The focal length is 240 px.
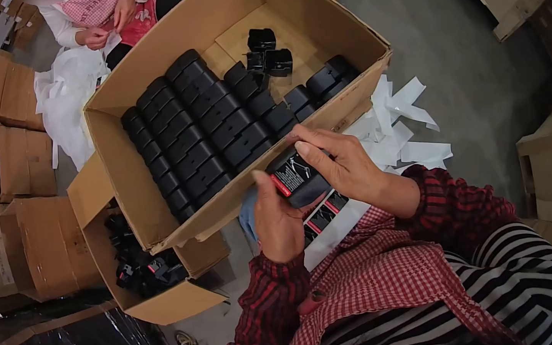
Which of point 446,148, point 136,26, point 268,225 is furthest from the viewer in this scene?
point 446,148

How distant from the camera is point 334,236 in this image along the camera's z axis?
448 millimetres

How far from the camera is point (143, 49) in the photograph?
1.694ft

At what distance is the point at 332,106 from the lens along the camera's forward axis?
16.75 inches

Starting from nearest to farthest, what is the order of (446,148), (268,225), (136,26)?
(268,225), (136,26), (446,148)

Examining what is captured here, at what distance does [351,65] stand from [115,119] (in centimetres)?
75.8

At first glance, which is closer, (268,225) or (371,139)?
(268,225)

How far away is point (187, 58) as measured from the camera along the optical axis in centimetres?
65.0

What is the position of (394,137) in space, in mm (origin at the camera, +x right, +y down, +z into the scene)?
(458, -126, 816)

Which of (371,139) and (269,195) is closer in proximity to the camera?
(269,195)

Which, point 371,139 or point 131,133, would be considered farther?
point 371,139

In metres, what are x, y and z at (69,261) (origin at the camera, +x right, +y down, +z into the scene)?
(-1.008, 0.483, 0.776)

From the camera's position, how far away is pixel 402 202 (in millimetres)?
266

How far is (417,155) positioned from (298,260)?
73.5 cm

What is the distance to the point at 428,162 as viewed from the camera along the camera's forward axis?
2.565ft

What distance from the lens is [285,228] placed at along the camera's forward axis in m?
0.278

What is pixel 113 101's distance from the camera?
58.5 cm

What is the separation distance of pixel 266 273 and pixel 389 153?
0.726 m

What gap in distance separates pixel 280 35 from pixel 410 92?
0.553 meters

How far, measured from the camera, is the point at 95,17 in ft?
1.577

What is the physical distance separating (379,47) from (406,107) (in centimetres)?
48.2

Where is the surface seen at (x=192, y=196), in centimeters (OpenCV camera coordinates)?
(-22.5, 6.8, 61.3)

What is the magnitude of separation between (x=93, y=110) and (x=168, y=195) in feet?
1.187
